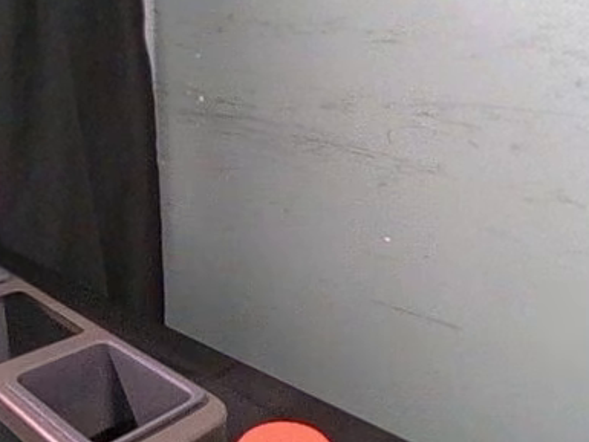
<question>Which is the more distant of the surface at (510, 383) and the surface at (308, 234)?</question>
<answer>The surface at (308, 234)</answer>
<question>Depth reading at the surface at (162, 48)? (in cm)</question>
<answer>About 92.5 centimetres</answer>
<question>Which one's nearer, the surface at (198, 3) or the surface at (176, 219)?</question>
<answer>The surface at (198, 3)</answer>
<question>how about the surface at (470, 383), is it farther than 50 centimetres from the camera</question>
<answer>Yep</answer>
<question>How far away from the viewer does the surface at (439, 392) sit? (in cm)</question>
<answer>About 78.7 centimetres</answer>
